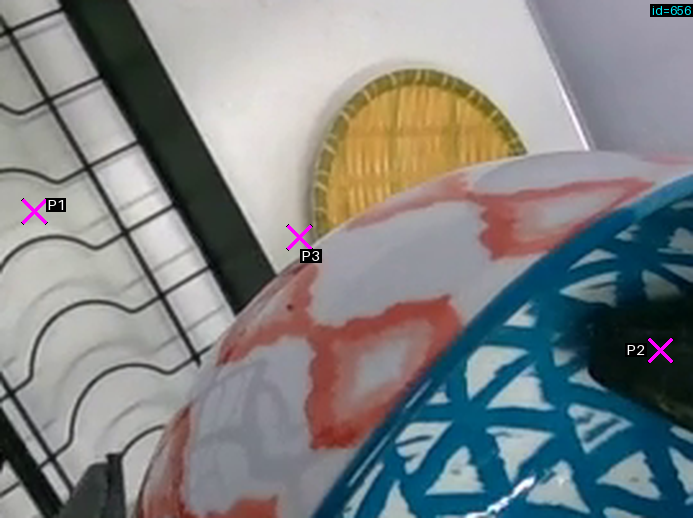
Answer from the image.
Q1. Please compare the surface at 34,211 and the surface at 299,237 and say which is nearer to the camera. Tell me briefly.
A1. The surface at 34,211 sits closer.

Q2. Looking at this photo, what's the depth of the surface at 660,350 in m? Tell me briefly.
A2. Its depth is about 0.150 m.

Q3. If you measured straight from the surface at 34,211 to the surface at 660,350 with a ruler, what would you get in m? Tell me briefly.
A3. Looks like 0.369 m.

